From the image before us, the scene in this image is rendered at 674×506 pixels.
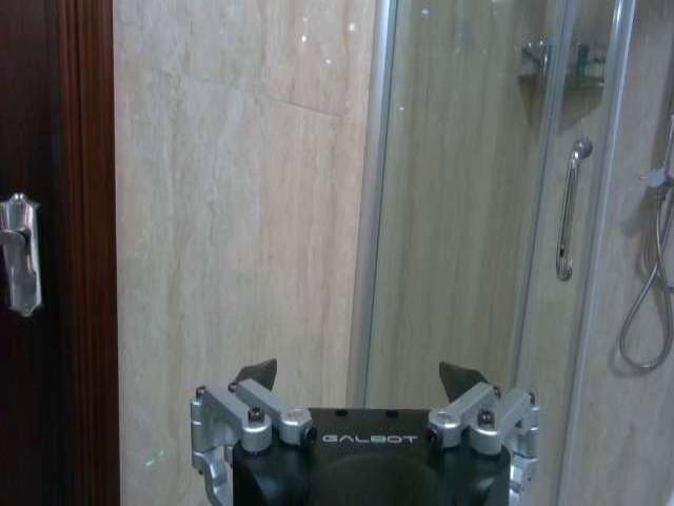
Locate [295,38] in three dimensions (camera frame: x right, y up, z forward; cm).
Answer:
(-9.4, 32.9, 68.4)

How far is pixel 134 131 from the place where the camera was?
1.789 feet

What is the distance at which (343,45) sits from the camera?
75.1cm

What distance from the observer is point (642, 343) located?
0.718m

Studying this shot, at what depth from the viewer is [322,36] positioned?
0.717 metres

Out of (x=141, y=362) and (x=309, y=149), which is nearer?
(x=141, y=362)

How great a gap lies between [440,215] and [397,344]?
9.36 inches

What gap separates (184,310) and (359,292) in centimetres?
39.3

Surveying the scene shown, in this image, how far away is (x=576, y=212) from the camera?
1.675 ft

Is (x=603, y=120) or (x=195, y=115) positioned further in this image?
(x=195, y=115)

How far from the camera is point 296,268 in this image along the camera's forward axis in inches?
29.47

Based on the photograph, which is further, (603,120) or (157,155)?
(157,155)

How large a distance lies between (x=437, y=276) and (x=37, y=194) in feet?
2.353

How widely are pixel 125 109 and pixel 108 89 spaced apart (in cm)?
2.9

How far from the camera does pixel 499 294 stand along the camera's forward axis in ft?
1.934

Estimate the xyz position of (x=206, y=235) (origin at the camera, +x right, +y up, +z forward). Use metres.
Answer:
(-0.250, 0.030, 0.630)

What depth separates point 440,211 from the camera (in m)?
0.681
